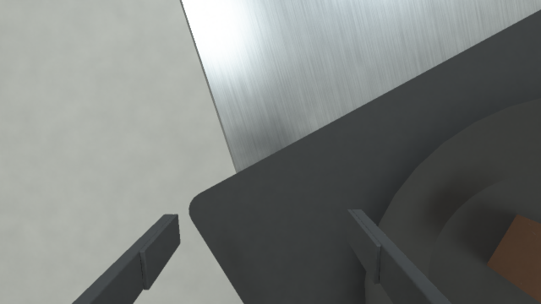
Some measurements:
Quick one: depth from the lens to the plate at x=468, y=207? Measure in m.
0.184 metres
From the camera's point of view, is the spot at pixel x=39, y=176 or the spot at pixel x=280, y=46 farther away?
The spot at pixel x=39, y=176
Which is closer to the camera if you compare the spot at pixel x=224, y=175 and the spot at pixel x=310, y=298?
The spot at pixel x=310, y=298
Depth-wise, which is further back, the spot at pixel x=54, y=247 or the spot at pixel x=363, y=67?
The spot at pixel x=54, y=247
